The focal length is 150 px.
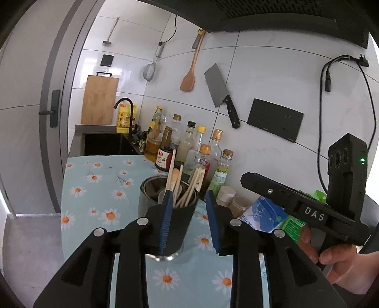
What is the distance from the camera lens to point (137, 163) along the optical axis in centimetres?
66.7

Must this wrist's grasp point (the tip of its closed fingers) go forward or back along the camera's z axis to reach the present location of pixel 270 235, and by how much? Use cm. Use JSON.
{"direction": "back", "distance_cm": 6.5}

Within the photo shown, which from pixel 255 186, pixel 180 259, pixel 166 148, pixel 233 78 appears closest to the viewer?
pixel 255 186

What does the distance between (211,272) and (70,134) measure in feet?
3.938

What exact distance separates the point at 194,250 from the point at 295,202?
0.297 meters

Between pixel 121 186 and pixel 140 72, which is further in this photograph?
pixel 140 72

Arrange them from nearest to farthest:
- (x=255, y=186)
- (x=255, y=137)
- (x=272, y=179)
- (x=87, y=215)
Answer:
(x=255, y=186), (x=87, y=215), (x=272, y=179), (x=255, y=137)

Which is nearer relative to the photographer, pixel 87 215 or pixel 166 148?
pixel 87 215

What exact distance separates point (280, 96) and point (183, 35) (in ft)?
2.484

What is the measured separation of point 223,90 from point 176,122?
24.6 centimetres

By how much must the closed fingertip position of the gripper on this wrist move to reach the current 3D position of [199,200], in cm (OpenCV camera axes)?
(3.3, 11.8, 39.3)

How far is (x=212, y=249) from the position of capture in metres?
0.327

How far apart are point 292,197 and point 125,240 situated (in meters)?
0.134

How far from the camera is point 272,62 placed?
1.137ft

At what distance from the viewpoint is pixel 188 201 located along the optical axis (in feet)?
0.892

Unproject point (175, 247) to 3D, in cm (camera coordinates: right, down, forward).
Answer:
(-3.3, 19.4, 27.5)

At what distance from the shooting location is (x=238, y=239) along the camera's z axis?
0.216 ft

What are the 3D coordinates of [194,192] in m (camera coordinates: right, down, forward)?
(0.009, 0.065, 0.274)

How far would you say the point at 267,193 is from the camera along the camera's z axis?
137 millimetres

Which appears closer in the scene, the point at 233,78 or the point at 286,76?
the point at 286,76

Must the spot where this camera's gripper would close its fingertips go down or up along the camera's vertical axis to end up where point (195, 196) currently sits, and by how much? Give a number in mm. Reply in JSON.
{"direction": "down", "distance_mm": 34}

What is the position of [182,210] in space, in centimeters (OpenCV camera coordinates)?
(-1.4, 8.2, 22.2)

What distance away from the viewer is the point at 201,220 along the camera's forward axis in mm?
423

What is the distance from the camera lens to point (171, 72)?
774mm

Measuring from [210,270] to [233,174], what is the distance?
1.084 feet

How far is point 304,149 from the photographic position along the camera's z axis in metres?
0.314

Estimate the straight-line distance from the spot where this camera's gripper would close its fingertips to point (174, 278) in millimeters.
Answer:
237
